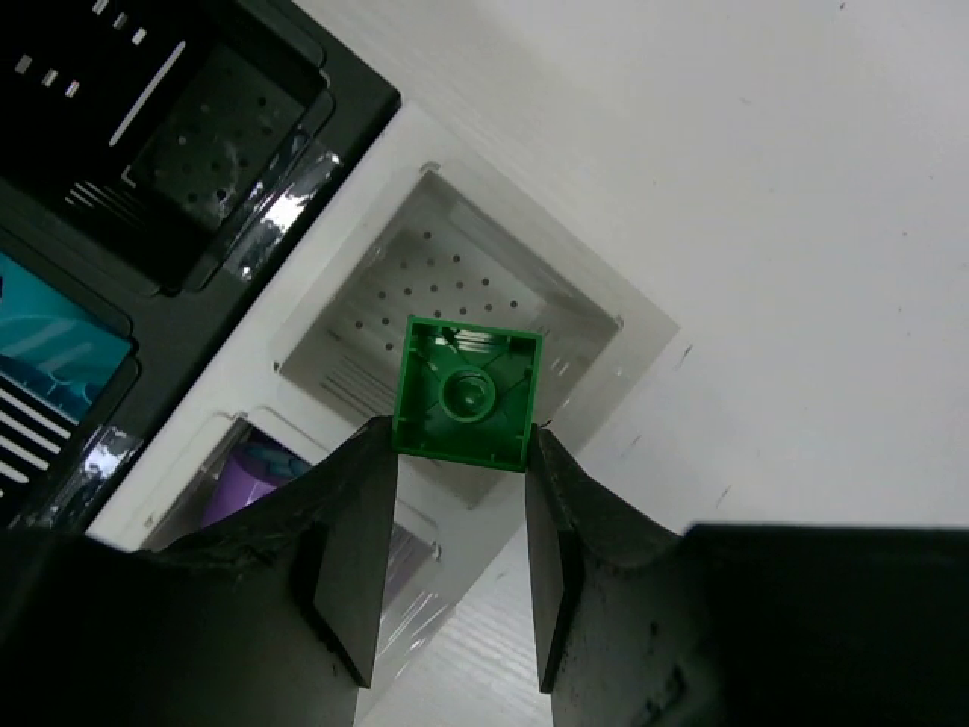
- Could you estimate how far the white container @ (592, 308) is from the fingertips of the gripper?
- roughly 6.7 cm
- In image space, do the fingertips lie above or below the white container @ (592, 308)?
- below
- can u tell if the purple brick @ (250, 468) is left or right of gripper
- left
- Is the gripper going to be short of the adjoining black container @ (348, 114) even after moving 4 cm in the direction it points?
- yep
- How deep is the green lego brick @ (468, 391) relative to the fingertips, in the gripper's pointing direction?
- roughly 0.6 cm
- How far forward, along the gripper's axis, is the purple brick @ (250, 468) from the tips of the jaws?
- roughly 3.0 cm
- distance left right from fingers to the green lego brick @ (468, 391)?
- right: 0.2 cm
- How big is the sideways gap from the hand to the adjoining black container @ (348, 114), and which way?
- left: 3.2 cm
